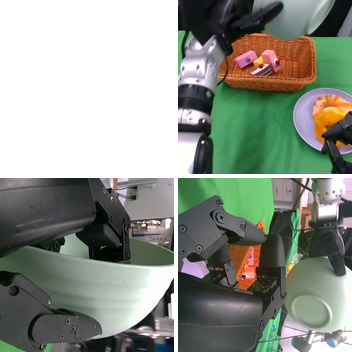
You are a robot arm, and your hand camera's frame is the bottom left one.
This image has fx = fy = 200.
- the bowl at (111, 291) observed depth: 127 mm
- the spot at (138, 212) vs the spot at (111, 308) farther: The spot at (138, 212)
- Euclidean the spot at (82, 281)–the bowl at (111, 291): 21 mm
